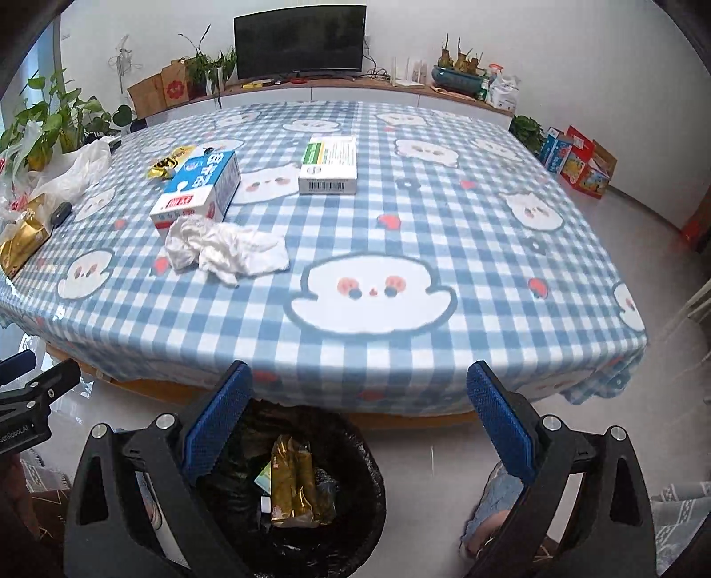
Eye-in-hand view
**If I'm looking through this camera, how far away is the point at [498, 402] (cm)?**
About 8.2 cm.

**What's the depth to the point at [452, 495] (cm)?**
The camera is 46.2 cm from the point at [452, 495].

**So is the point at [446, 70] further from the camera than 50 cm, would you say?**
Yes.

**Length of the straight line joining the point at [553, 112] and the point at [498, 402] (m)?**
2.191 m or so.

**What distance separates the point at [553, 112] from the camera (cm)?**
That's 128.0 cm.

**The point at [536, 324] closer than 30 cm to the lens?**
Yes.

